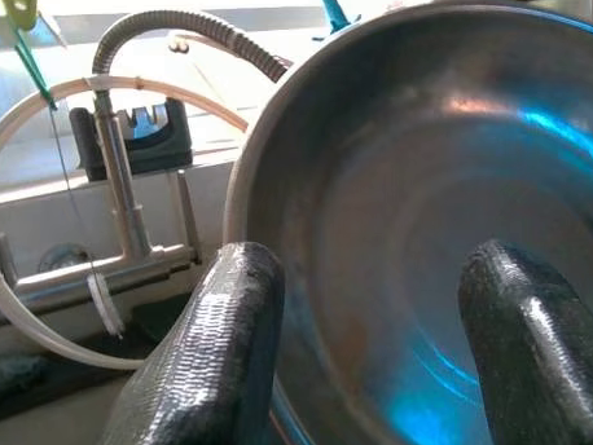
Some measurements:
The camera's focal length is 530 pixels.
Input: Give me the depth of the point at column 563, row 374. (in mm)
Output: It's 59 mm away.
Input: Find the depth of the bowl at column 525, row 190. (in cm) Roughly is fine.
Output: Maybe 19 cm.
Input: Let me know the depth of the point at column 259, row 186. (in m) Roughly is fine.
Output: About 0.15 m from the camera.
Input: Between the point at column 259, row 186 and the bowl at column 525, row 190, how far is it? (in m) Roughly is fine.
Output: About 0.11 m, straight-line.
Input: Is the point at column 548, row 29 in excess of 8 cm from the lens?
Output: Yep
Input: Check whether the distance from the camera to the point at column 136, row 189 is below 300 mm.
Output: Nope
